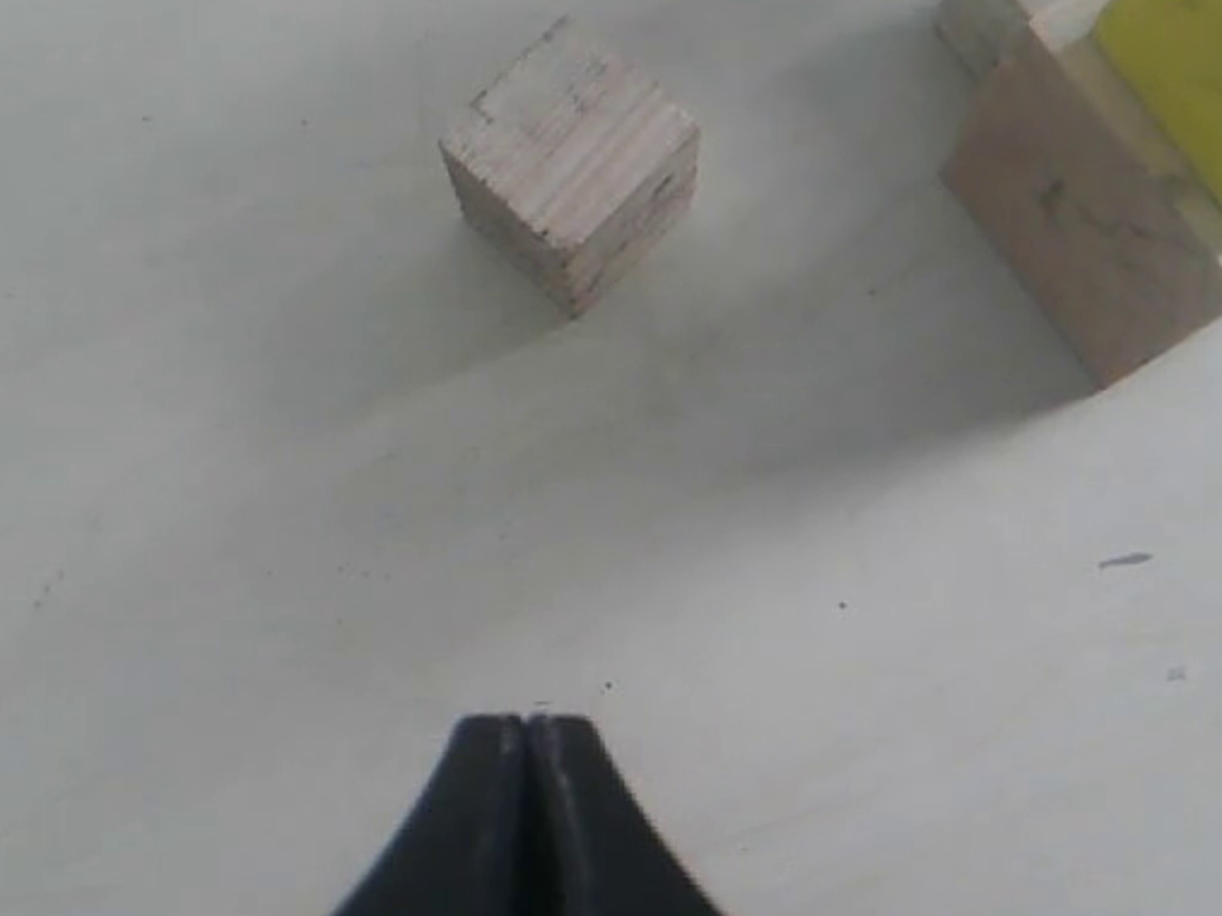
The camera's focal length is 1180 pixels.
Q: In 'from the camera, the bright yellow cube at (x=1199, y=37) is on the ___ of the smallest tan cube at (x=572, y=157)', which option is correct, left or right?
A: right
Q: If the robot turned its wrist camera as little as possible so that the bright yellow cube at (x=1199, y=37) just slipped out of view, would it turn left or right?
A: left
